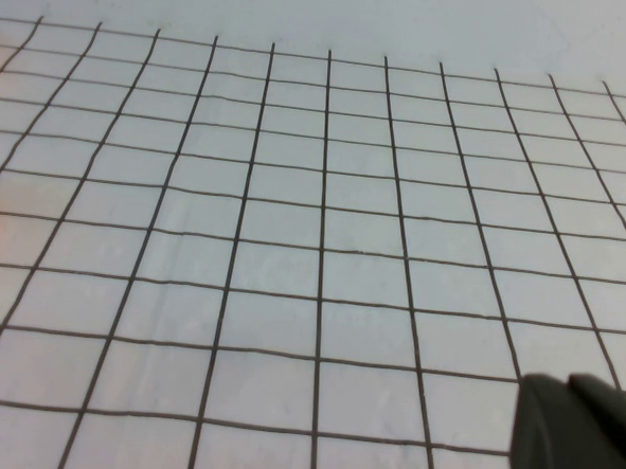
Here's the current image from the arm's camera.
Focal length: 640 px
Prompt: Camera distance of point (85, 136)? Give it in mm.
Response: 384 mm

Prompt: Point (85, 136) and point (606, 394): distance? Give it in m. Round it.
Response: 0.35 m

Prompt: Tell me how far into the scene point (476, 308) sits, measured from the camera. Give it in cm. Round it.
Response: 32 cm

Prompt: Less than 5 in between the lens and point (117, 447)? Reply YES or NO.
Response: NO

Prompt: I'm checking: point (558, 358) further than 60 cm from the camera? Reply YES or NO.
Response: NO

